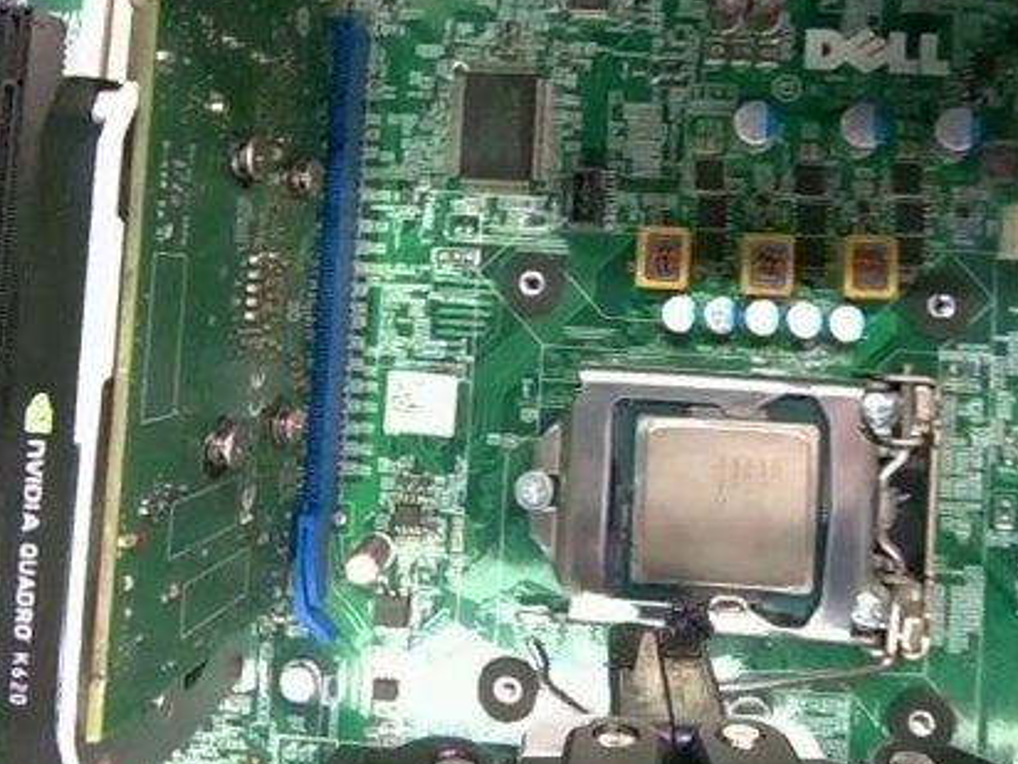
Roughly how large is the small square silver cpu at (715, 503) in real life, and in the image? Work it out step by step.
True size ~ 3.2 cm
Edges: (633, 500), (815, 508)
Size in pixels = sqrt((815 - 633)**2 + (508 - 500)**2) = 182 px
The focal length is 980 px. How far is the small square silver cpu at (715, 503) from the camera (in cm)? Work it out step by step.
Depth = focal length * true size / size in pixels = 980 * 3.2 / 182 = 17.2 cm
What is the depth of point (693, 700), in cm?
11.8
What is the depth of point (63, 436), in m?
0.115
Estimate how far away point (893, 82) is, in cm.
18.1
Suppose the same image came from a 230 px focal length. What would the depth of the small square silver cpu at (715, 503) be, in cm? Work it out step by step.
Depth = focal length * true size / size in pixels = 230 * 3.2 / 182 = 4.0 cm
